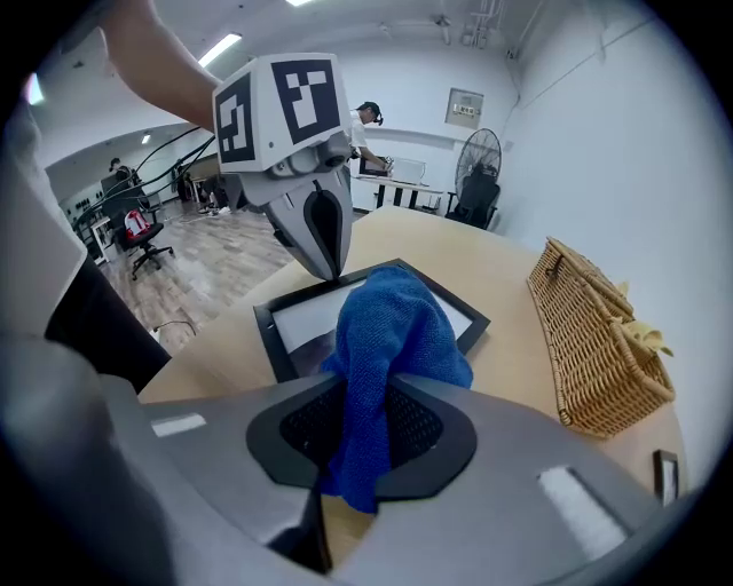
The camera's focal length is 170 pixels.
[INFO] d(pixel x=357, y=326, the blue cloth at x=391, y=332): 20 mm
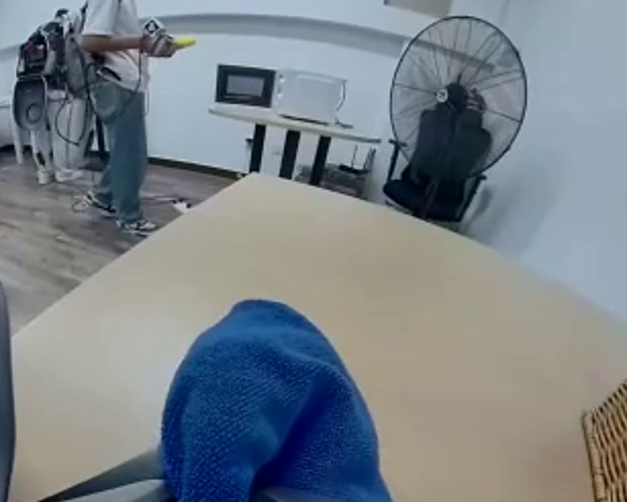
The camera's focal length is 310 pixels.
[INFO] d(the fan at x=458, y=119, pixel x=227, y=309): 1946 mm
